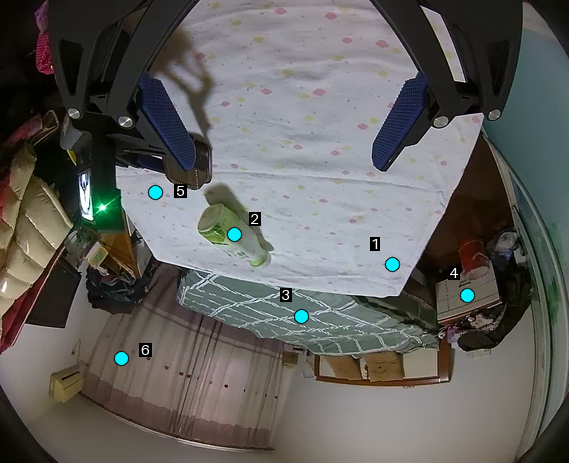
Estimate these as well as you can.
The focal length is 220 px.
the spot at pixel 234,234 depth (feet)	1
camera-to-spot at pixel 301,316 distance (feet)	5
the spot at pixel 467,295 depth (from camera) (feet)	4
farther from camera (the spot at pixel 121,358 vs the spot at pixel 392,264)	spot at pixel 121,358
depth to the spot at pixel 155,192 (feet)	1
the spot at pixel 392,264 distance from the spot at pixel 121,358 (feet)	11
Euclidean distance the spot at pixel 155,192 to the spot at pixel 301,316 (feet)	4
